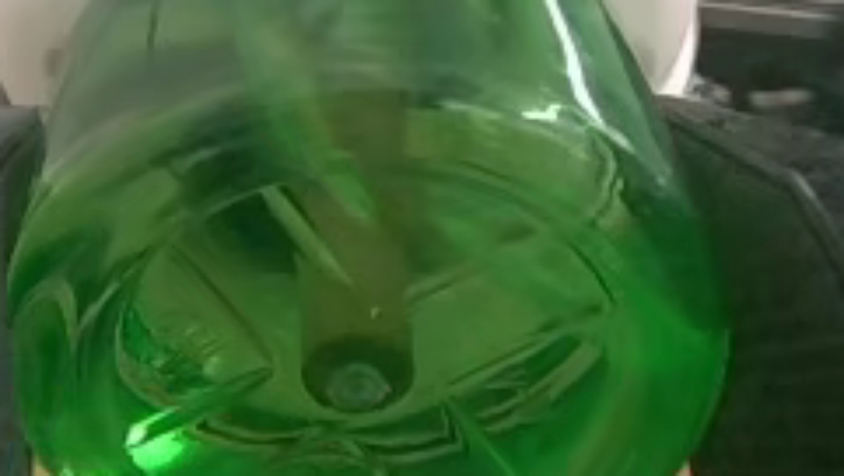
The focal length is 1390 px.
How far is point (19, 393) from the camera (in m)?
0.083
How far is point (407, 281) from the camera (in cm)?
8.0
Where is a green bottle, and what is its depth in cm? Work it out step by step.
Position in the image: (365, 320)
Edges: (17, 331), (669, 168)
Size in pixels = √((669 - 17)² + (331 - 168)²) = 672 px
Physical size ≈ 3.9 cm
Distance from the camera = focal length × physical size / size in pixels = 1390 × 3.9 / 672 = 8.1 cm
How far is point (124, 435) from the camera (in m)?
0.086
